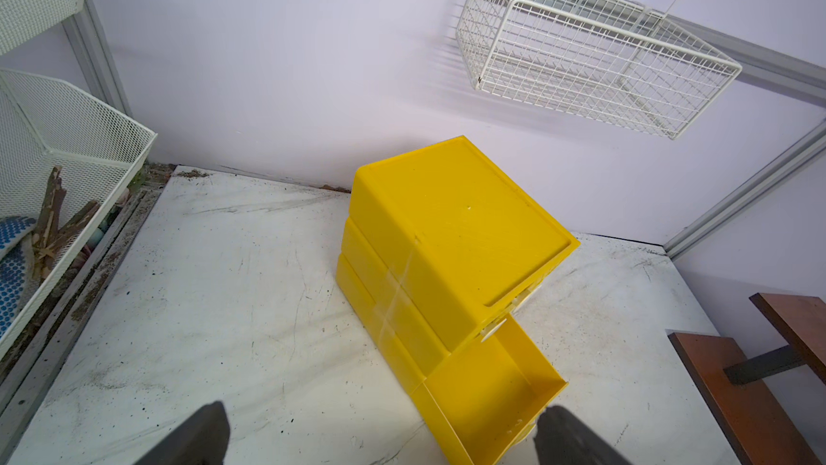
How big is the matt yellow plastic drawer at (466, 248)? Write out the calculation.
Actual size ~ 20.5 cm
Edges: (382, 161), (518, 301)
Size in pixels = sqrt((518 - 382)**2 + (301 - 161)**2) = 195 px
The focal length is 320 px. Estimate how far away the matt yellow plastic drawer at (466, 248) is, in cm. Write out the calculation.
Distance from the camera = focal length * actual size / size in pixels = 320 * 20.5 / 195 = 33.6 cm
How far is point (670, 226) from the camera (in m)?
0.750
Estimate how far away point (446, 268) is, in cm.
30.3
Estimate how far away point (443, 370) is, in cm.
47.4
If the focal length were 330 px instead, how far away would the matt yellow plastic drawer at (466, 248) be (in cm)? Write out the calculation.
Distance from the camera = focal length * actual size / size in pixels = 330 * 20.5 / 195 = 34.7 cm
